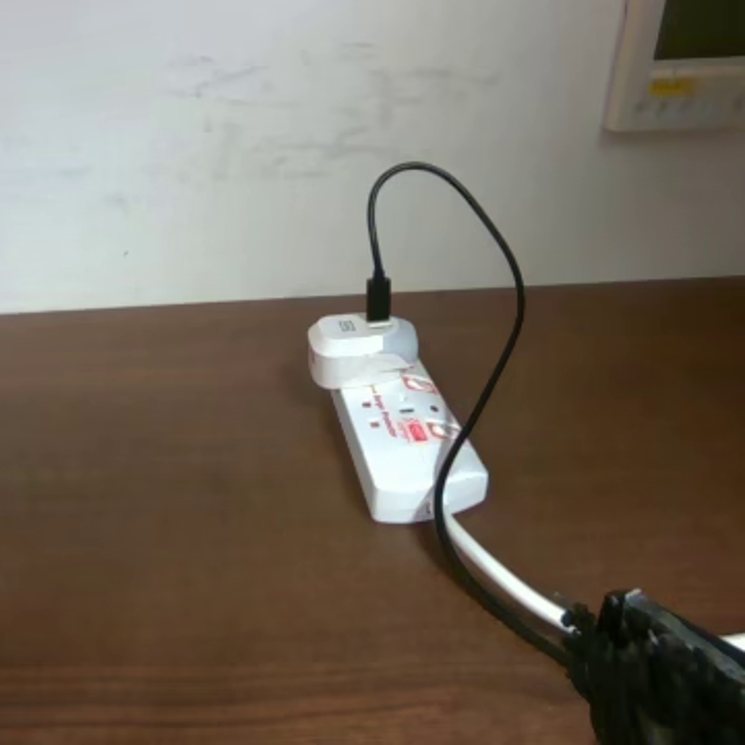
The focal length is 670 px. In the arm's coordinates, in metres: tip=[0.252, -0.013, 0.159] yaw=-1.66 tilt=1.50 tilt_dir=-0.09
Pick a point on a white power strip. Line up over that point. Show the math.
White power strip: pixel (398, 448)
Where the gripper would land: below the picture
Gap right in the picture ~ 0.060 m
Gap up in the picture ~ 0.242 m
Picture right, in the arm's axes = (cos(yaw), sin(yaw)) = (cos(-1.66), sin(-1.66)) = (-0.089, -0.996)
Picture up, in the arm's axes = (-sin(yaw), cos(yaw)) = (0.996, -0.089)
Move = gap right * picture right + gap up * picture up = 0.060 * (-0.089, -0.996) + 0.242 * (0.996, -0.089) = (0.236, -0.081) m
New position = tip + move = (0.252, -0.013) + (0.236, -0.081) = (0.488, -0.094) m
Length of the move = sqrt(0.236**2 + (-0.081)**2) = 0.250 m
Lined up to begin with (within 0.02 m)? 0.250 >= 0.02, so no
